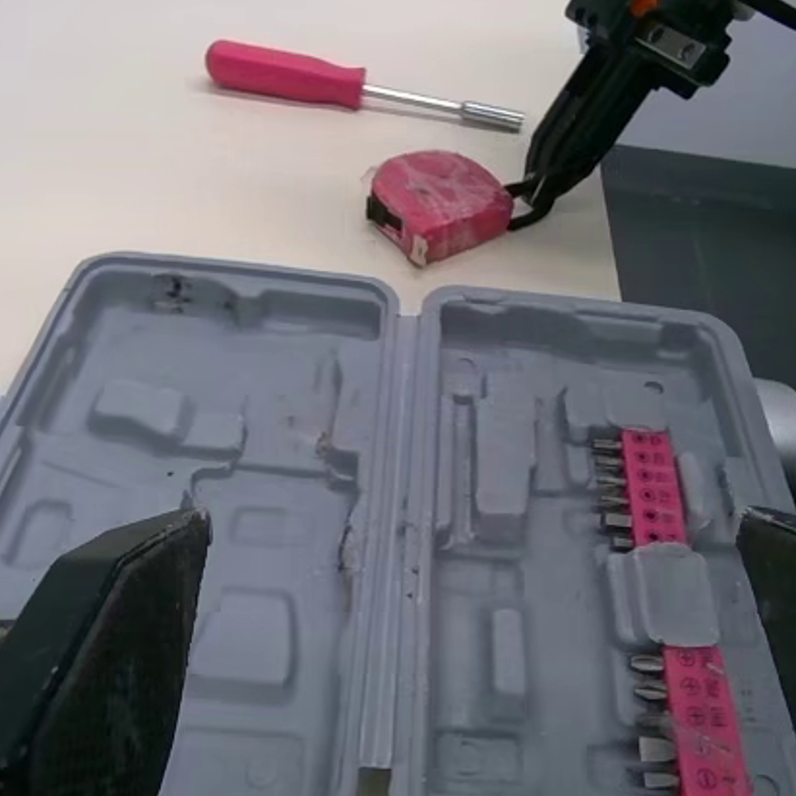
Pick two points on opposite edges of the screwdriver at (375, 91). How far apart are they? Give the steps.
Physical span: about 17.2 cm
Endpoints: (205, 60), (523, 119)
Span in the image = sqrt((523 - 205)^2 + (119 - 60)^2) = 323 px
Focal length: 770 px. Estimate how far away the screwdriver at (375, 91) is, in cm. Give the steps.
Depth = focal length * physical span / span in the image = 770 * 17.2 / 323 = 41.0 cm
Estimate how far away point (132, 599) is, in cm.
7.2
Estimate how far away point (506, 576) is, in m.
0.227
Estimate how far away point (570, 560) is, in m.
0.232
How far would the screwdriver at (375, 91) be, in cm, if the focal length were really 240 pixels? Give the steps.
Depth = focal length * physical span / span in the image = 240 * 17.2 / 323 = 12.8 cm
